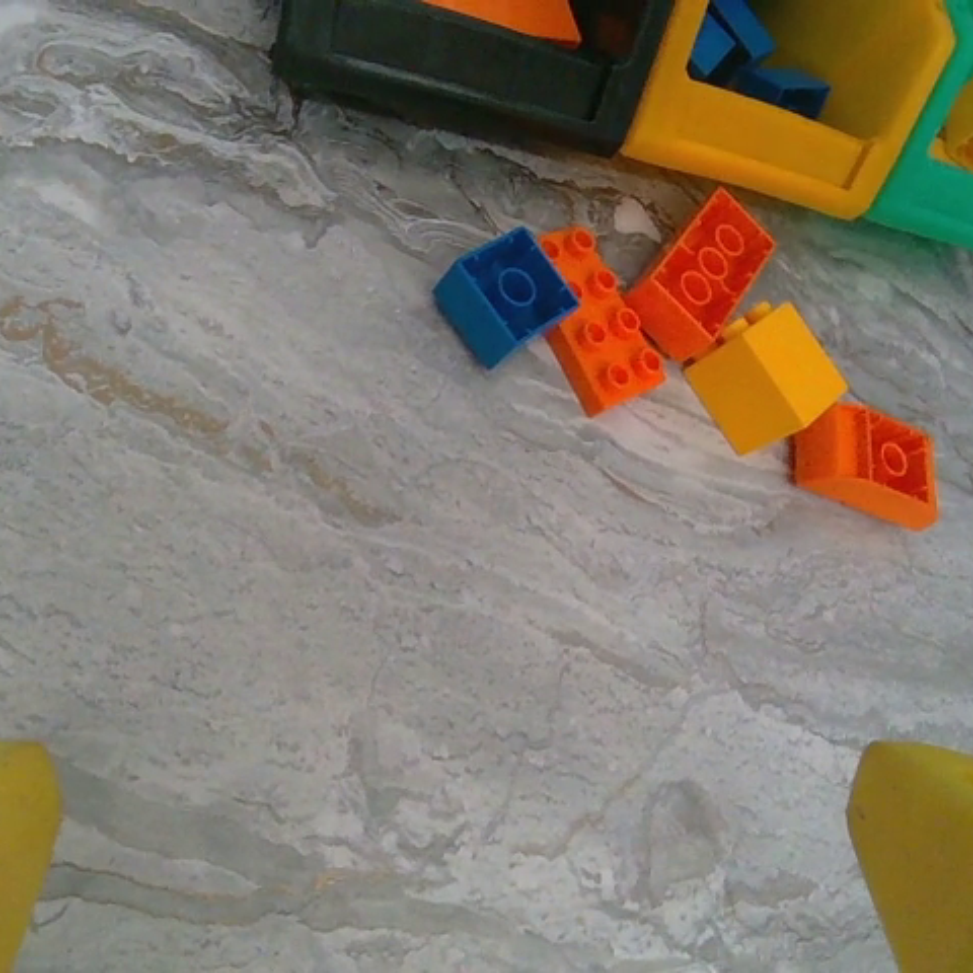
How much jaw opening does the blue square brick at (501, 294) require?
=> 37 mm
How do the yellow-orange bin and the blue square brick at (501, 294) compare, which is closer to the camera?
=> the blue square brick
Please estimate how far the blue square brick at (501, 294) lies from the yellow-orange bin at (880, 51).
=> 200 mm
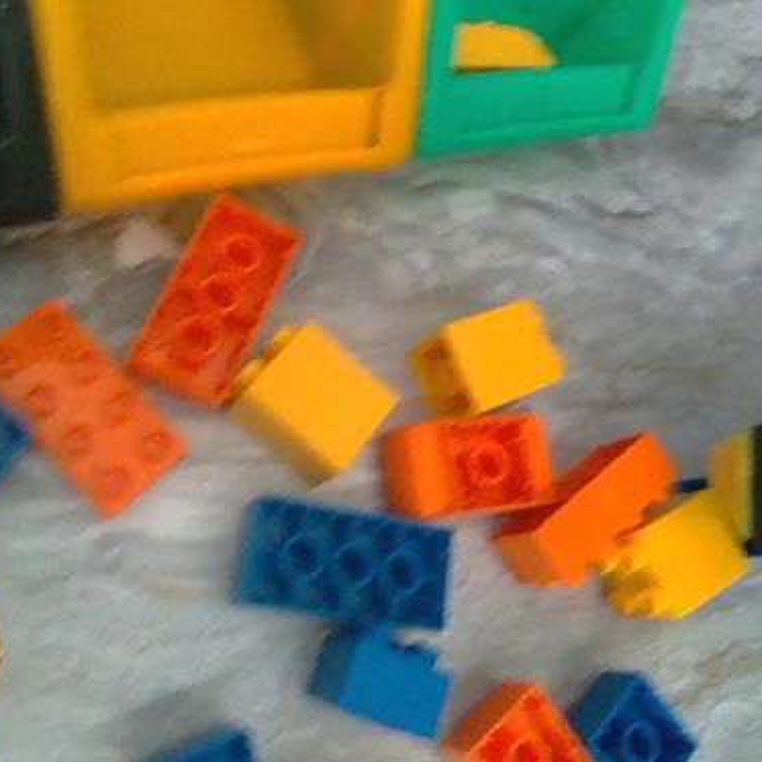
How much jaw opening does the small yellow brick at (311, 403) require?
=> 41 mm
